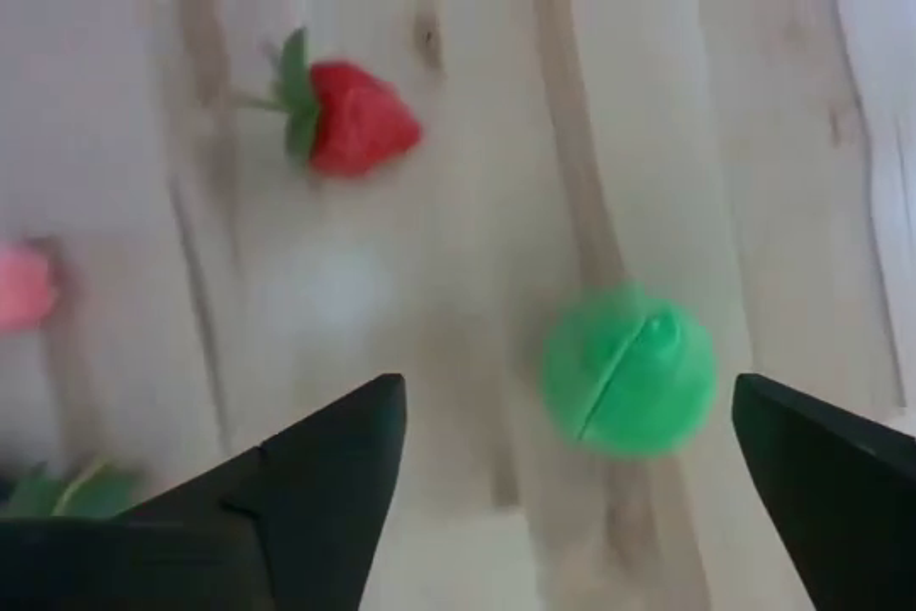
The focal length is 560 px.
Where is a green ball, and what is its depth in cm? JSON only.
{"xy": [628, 369], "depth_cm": 15.5}
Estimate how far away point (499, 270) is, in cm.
18.2
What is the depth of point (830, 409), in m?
0.090
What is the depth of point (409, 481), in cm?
18.2
